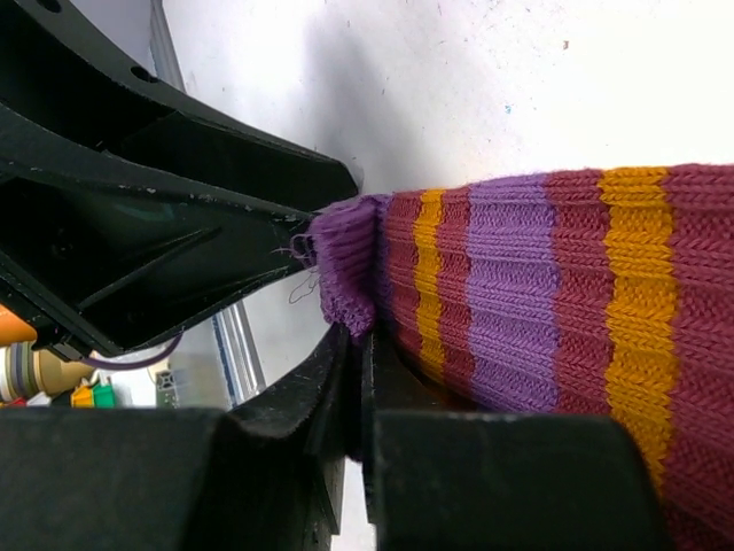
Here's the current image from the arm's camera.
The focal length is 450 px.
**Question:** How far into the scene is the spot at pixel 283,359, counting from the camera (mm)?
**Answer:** 256 millimeters.

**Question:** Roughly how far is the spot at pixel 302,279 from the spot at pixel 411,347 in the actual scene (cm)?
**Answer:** 10.7 centimeters.

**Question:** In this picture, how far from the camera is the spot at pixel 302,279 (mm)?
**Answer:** 216 millimeters.

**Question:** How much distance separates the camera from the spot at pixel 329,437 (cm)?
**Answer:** 9.0 centimeters.

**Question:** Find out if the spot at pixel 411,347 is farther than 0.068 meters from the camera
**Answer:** Yes.

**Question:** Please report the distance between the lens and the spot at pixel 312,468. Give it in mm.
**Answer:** 73 millimeters.

